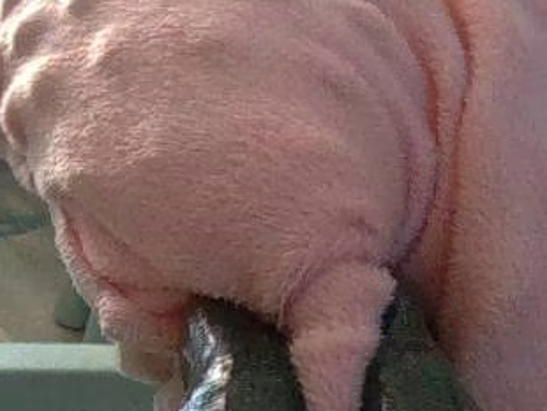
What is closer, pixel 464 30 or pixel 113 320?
pixel 113 320

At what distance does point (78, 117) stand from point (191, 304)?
0.030 meters

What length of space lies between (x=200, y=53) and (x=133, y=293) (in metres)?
0.033

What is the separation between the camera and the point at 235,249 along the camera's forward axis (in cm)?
8.1

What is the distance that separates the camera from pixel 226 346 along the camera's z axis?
0.074 metres

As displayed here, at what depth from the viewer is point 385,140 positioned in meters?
0.094

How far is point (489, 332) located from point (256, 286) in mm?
32

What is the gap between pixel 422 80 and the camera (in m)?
0.109

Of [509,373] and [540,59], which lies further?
[540,59]

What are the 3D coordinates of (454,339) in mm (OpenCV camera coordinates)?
(23, 17, 91)

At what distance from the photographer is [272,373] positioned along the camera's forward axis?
7.0 cm

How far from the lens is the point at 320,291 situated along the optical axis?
0.076 meters

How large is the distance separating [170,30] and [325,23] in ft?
0.071

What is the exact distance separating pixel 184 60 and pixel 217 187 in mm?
21

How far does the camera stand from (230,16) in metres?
0.099

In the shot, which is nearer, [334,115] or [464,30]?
[334,115]

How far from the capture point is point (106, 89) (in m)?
0.097

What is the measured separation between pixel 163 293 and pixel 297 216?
0.024m

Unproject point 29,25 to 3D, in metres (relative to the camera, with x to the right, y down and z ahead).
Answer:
(-0.038, -0.028, 0.114)

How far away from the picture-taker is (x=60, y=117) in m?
0.100

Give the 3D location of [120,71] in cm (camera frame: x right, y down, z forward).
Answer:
(-2.0, -1.8, 9.7)
